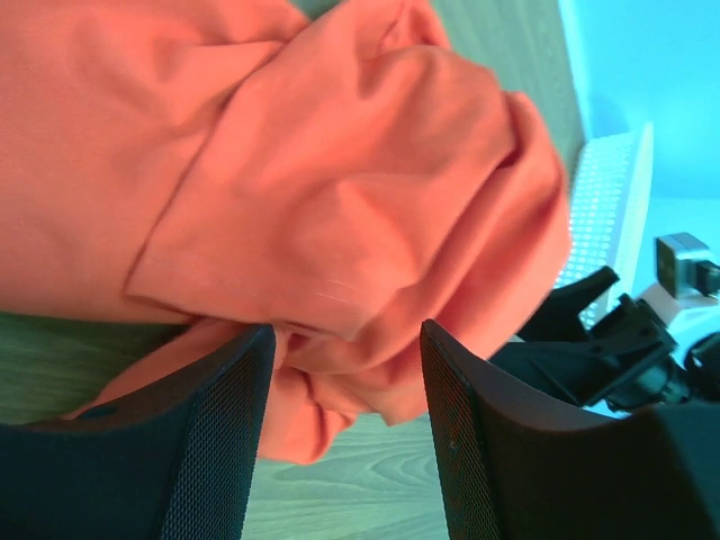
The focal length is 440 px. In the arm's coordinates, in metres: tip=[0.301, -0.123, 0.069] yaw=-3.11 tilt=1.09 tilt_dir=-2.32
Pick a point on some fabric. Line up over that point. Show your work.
Fabric: pixel (221, 165)
Where the gripper would land: (333, 321)
Gap right in the image ≈ -0.018 m
Gap up in the image ≈ 0.053 m
Image right, in the arm's axes = (cos(yaw), sin(yaw)) = (cos(-3.11), sin(-3.11)) = (-1.000, -0.032)
Image up, in the arm's axes = (-sin(yaw), cos(yaw)) = (0.032, -1.000)
Move = gap right × image right + gap up × image up = -0.018 × (-1.000, -0.032) + 0.053 × (0.032, -1.000) = (0.020, -0.052) m
Target = tip + move = (0.301, -0.123) + (0.020, -0.052) = (0.321, -0.175) m
Distance to move = √(0.020² + (-0.052)²) = 0.056 m
Lined up already (within 0.02 m)? 0.056 ≥ 0.02, so no
